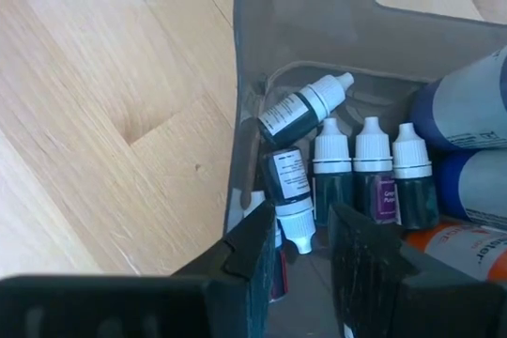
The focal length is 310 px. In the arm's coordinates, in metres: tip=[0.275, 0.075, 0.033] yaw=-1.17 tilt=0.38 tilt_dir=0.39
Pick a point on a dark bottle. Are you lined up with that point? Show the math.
Dark bottle: pixel (416, 186)
Spot straight below the gripper: (298, 210)
Error right in the picture ≈ 0.051 m
Error up in the picture ≈ 0.011 m
Picture right, in the arm's axes = (cos(yaw), sin(yaw)) = (cos(-1.17), sin(-1.17)) = (0.390, -0.921)
Picture up, in the arm's axes = (-sin(yaw), cos(yaw)) = (0.921, 0.390)
Move = error right × picture right + error up × picture up = 0.051 × (0.390, -0.921) + 0.011 × (0.921, 0.390) = (0.030, -0.043) m
New position = tip + move = (0.275, 0.075) + (0.030, -0.043) = (0.305, 0.032) m
Length of the move = √(0.030² + (-0.043)²) = 0.052 m
Lined up (within 0.02 m)? 0.052 ≥ 0.02, so no
